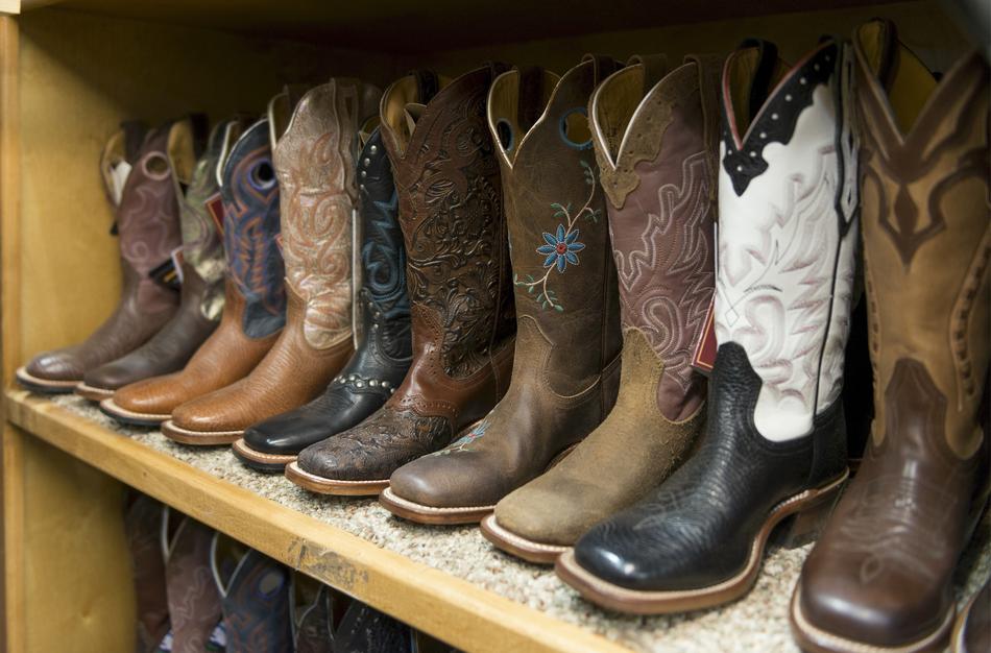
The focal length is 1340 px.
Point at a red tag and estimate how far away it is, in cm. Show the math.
Position in the image: (706, 343)
Opposite edges: (702, 372), (714, 295)
Size in pixels = sqrt((714 - 702)**2 + (372 - 295)**2) = 78 px
Real size ~ 5.4 cm
Distance = focal length * real size / size in pixels = 1340 * 5.4 / 78 = 92.8 cm
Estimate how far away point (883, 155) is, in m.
0.80
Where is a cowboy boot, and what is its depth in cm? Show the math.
Position in the image: (756, 352)
Opposite edges: (690, 606), (827, 39)
Size in pixels = sqrt((827 - 690)**2 + (606 - 39)**2) = 583 px
Real size ~ 38.0 cm
Distance = focal length * real size / size in pixels = 1340 * 38.0 / 583 = 87.3 cm
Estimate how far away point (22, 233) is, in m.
1.42
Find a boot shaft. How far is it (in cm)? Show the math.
Position in the image: (787, 227)
Opposite edges: (771, 46), (790, 437)
Size in pixels = sqrt((790 - 771)**2 + (437 - 46)**2) = 391 px
Real size ~ 25.5 cm
Distance = focal length * real size / size in pixels = 1340 * 25.5 / 391 = 87.4 cm
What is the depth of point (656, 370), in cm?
96.2
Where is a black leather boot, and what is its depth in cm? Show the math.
Position in the image: (371, 333)
Opposite edges: (281, 470), (378, 132)
Size in pixels = sqrt((378 - 281)**2 + (470 - 132)**2) = 352 px
Real size ~ 30.0 cm
Distance = focal length * real size / size in pixels = 1340 * 30.0 / 352 = 114.2 cm
